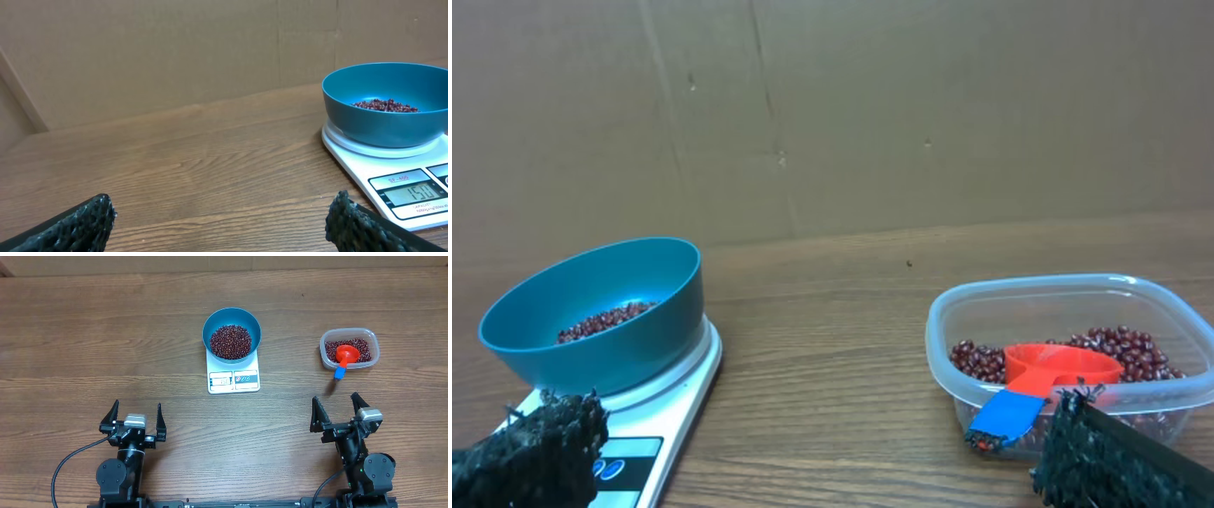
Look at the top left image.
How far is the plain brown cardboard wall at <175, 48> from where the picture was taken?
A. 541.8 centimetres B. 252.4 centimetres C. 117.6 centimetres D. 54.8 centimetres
D.
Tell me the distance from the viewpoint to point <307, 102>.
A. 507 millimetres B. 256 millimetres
A.
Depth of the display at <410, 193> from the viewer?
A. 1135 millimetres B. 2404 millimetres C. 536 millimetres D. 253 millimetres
D.
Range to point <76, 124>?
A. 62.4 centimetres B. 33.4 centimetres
A.
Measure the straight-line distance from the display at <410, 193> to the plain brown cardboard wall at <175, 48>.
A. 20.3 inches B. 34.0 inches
A.
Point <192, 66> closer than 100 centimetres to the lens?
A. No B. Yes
B.
